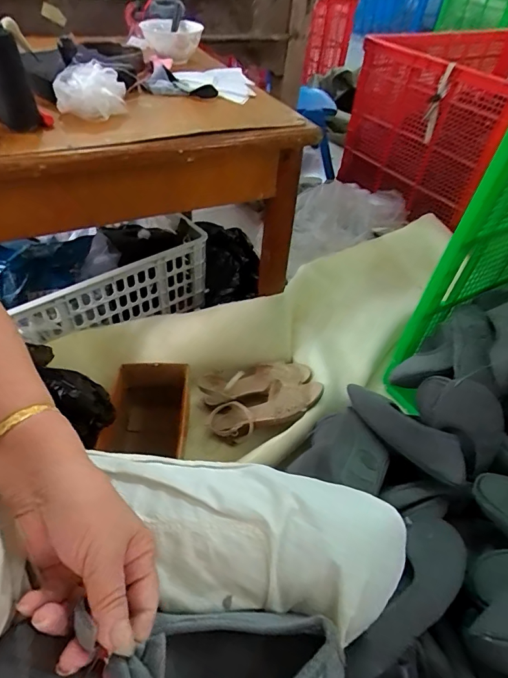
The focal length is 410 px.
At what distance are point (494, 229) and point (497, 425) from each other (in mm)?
355

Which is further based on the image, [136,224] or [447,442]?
[136,224]

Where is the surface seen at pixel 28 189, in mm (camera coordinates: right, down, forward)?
(-290, -191, 522)

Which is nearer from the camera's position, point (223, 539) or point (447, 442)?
point (223, 539)

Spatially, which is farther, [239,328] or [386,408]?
[239,328]

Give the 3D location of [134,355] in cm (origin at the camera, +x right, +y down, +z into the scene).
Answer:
(-26.8, 3.7, 91.0)

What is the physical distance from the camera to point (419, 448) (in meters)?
0.645

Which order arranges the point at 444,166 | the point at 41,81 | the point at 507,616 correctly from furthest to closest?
the point at 444,166, the point at 41,81, the point at 507,616

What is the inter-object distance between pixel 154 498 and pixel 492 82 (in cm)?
172.6

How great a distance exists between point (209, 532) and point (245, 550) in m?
0.033

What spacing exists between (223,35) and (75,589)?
58.35 inches

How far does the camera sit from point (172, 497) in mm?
352

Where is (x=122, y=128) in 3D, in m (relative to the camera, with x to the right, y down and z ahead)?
(-0.185, -0.296, 0.573)

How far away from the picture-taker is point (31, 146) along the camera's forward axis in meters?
0.512

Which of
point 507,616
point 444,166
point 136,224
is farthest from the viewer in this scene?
point 444,166

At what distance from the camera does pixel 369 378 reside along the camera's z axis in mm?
1016

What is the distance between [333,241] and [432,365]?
67.9 centimetres

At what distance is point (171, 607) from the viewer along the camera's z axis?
0.311 metres

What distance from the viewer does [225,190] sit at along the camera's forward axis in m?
0.633

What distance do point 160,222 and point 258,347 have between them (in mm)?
427

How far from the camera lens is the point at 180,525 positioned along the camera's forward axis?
335 mm

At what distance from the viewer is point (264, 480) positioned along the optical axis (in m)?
0.378

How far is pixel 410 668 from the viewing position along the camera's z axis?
1.577 ft
